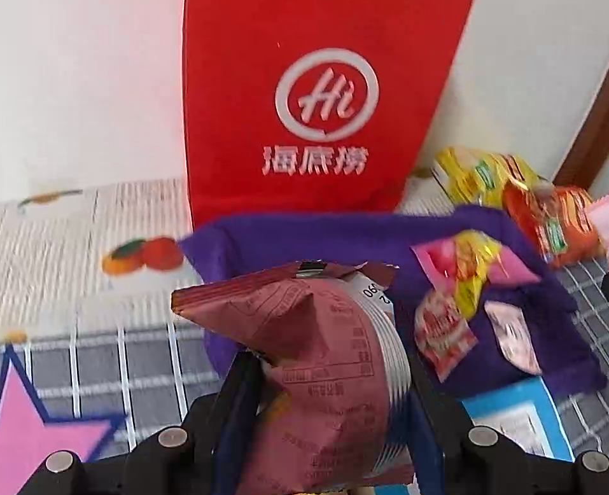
Q: Would you say the spot at [460, 22] is behind the dark red snack pack @ [327, 382], depth-wise, from the camera's view? Reply YES or NO.
A: YES
Q: Camera distance of the spot at [53, 313] in m?
A: 0.29
Q: what is distance between the spot at [460, 22] and the dark red snack pack @ [327, 382]
Answer in m.
A: 0.31
Q: Between the spot at [346, 263] and the spot at [151, 362], which is nearer the lens?
A: spot at [151, 362]
Q: Please report the distance between the lens and the spot at [62, 235]. Answer in m.
A: 0.35
Q: Less than 0.7 metres between the lens and the spot at [146, 167]? Reply YES or NO.
A: YES
Q: Estimate depth: the spot at [566, 347]. Answer in m.
A: 0.31
